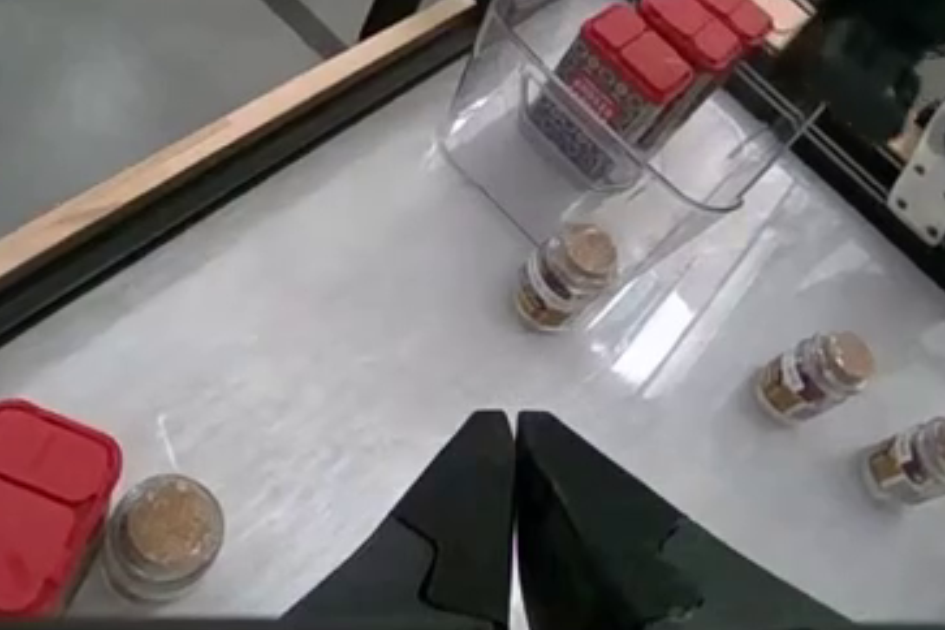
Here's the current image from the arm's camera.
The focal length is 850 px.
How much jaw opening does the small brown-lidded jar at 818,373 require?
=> Approximately 1.6 inches.
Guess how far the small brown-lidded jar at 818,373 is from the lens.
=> It's 18.7 inches away.
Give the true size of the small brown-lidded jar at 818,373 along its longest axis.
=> Probably 2.6 inches.
